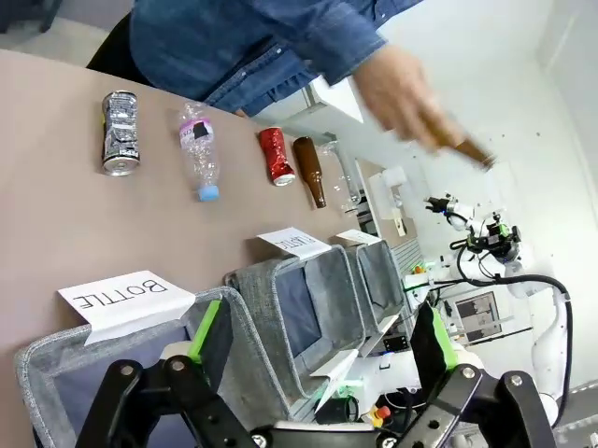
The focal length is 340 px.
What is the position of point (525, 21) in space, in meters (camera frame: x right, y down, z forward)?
(2.081, -1.916, 2.180)

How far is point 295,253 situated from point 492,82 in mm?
3502

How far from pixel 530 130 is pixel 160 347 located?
12.120 feet

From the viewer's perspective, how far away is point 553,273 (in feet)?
2.412

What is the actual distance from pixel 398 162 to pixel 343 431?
12.050 feet

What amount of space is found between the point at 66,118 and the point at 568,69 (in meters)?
3.880

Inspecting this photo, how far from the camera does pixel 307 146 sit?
2.872 feet

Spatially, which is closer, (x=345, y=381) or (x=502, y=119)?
(x=345, y=381)

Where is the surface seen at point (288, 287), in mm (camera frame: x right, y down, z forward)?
(-22, 117, 676)

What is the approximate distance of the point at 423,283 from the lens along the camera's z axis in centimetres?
195.8

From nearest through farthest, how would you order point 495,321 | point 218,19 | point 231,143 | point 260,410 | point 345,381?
point 260,410 < point 218,19 < point 231,143 < point 345,381 < point 495,321

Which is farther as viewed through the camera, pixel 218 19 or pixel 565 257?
pixel 565 257

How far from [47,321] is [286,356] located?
1.075 feet

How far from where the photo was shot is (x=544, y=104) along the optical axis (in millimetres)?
2696

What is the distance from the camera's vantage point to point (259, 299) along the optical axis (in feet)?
1.612

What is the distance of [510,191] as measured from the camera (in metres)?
2.968

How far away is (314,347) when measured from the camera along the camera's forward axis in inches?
26.53

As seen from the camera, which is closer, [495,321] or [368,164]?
[368,164]

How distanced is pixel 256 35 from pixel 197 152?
242mm

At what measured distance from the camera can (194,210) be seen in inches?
20.84

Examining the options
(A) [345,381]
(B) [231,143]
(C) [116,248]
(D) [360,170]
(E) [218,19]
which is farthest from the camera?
(D) [360,170]

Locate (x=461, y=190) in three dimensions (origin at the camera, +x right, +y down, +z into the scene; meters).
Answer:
(1.668, -0.394, 3.214)

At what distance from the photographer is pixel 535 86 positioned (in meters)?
2.715
